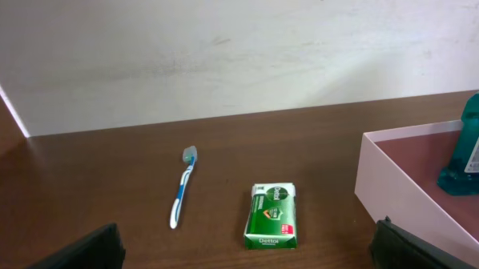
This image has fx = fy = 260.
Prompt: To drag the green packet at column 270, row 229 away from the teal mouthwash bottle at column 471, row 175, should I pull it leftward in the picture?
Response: yes

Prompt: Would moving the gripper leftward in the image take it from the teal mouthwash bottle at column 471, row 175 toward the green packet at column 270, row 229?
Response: yes

